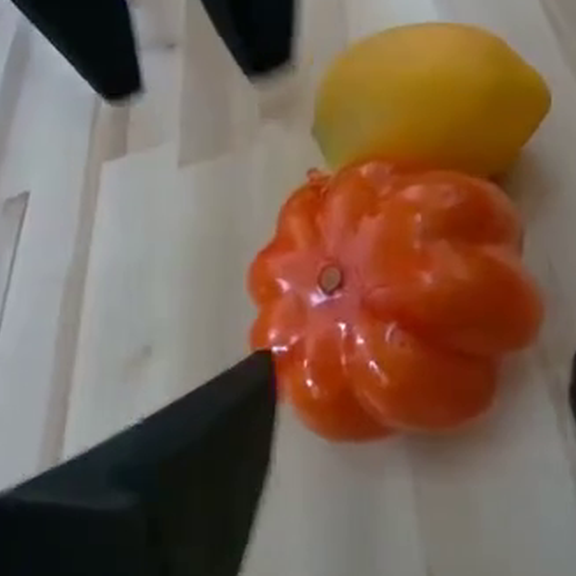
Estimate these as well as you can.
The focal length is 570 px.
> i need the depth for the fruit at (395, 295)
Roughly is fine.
Maybe 13 centimetres.
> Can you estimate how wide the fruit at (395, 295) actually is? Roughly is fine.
My estimate is 7 centimetres.
